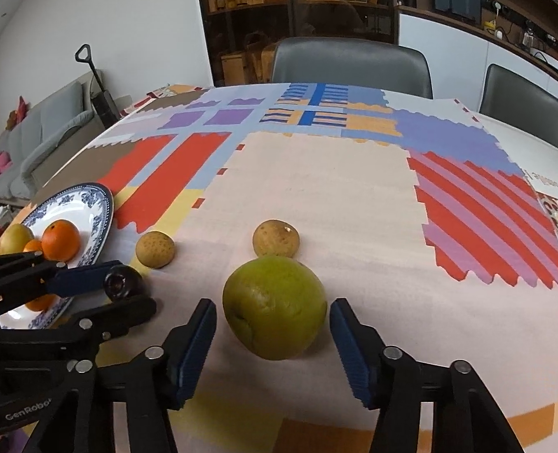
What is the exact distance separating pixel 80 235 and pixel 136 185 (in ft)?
0.28

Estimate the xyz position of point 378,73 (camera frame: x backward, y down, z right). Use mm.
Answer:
(-456, -339, 220)

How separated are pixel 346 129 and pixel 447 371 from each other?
0.29 metres

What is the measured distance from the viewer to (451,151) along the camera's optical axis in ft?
0.84

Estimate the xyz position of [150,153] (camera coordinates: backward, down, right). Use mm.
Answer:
(-299, -99, -171)

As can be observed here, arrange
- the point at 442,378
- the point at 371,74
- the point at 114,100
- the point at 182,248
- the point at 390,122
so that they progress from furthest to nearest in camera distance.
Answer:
the point at 114,100
the point at 371,74
the point at 390,122
the point at 182,248
the point at 442,378

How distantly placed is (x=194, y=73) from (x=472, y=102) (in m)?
1.54

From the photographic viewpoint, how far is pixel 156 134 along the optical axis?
13.59 inches

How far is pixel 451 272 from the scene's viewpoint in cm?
14.3

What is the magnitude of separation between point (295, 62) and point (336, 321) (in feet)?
1.85

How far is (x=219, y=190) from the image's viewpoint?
0.22 meters

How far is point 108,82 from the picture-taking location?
1410 millimetres

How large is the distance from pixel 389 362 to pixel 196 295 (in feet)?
0.39

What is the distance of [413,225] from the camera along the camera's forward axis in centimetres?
17.6

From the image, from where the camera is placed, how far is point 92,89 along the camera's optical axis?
1340 mm

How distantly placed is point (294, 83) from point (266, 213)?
39.7cm

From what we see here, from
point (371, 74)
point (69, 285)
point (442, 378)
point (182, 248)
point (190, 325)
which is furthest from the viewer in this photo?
point (371, 74)

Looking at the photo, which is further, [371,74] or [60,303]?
[371,74]

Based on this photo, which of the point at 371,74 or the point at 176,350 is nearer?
the point at 176,350

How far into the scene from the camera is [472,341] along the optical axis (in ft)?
0.35

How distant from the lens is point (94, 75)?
120.2cm

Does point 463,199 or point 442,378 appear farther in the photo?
point 463,199

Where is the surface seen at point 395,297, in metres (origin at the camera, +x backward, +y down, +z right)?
(-0.137, 0.042, 0.070)
